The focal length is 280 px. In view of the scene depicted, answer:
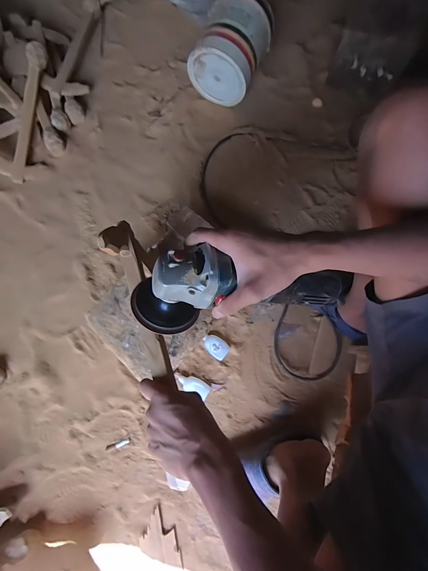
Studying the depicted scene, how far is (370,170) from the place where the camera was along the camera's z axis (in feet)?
1.208

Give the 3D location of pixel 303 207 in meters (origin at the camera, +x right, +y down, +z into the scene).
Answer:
(0.249, -0.217, 0.787)

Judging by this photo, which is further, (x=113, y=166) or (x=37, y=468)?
(x=113, y=166)

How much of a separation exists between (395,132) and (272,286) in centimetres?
23.0

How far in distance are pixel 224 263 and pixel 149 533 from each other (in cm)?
63.7

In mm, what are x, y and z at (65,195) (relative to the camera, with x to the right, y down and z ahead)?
(-422, -254, 807)

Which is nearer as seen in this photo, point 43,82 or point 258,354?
point 258,354

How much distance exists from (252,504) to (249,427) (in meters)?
0.387

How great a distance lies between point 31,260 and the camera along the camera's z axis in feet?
2.486

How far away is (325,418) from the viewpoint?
655 millimetres

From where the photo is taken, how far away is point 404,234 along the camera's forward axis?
30.4cm

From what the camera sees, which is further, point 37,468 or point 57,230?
point 57,230

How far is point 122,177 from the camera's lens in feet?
2.756

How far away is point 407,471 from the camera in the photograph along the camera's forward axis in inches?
13.85

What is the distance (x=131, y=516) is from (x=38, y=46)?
3.852 feet

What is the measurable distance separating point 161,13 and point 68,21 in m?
0.316

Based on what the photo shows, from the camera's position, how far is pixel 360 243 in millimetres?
304

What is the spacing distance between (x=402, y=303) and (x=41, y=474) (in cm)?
80.4

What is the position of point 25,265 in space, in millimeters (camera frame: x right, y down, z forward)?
(-501, -52, 753)

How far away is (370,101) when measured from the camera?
32.94 inches

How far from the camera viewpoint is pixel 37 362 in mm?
701
